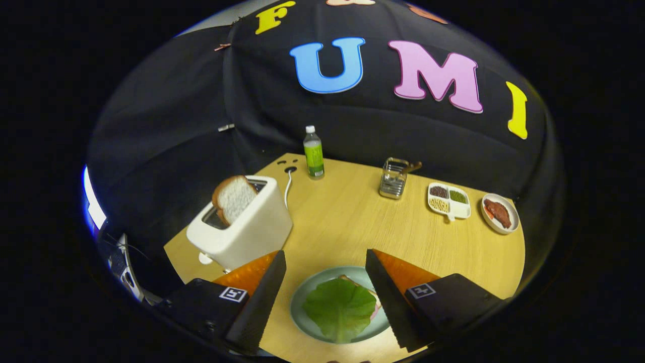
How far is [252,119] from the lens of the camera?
0.798 meters

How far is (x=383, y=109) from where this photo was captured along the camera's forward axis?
20.92 inches

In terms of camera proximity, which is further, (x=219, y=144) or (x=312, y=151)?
(x=219, y=144)

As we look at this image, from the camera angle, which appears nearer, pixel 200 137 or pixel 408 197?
pixel 408 197

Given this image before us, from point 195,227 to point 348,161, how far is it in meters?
0.670

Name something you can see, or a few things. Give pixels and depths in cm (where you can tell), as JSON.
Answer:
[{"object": "white cable", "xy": [287, 189]}, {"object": "bottle", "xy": [314, 153], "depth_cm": 54.9}, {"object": "white dish", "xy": [449, 200], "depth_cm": 41.9}, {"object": "round bowl", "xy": [500, 214]}, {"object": "wooden table", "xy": [353, 227], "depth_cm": 41.0}, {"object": "small metal basket", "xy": [393, 178], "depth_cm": 48.2}]

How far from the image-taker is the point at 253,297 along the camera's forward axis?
65mm

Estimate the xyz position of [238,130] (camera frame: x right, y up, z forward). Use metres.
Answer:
(-0.537, 0.395, 0.835)

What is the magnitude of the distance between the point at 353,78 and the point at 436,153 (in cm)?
46.3

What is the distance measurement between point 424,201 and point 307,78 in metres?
0.711

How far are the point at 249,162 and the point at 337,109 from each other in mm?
682

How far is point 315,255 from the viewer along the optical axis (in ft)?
1.136

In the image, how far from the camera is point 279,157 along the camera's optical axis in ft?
3.093

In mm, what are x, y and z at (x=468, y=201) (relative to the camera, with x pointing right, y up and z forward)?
(467, -50, 397)

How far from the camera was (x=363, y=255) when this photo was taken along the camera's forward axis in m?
0.334

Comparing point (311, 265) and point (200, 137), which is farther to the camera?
point (200, 137)

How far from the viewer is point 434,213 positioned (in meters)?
0.412

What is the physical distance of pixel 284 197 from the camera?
52.4 cm
